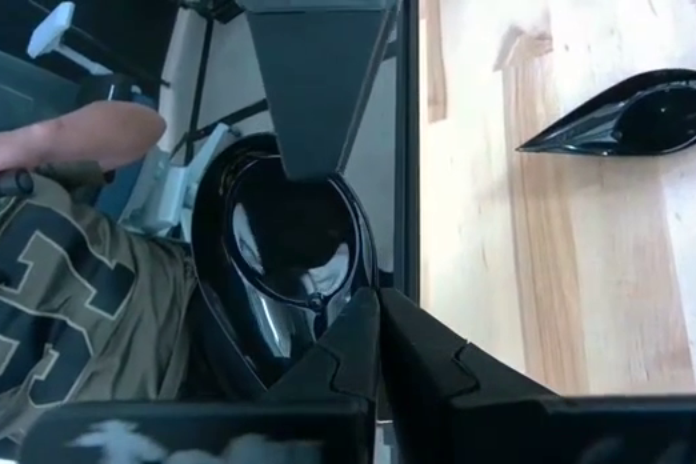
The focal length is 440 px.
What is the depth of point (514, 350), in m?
0.24
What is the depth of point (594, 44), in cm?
26.1
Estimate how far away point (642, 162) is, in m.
0.23
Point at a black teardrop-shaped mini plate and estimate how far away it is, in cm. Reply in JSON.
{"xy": [660, 111], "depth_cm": 22.0}
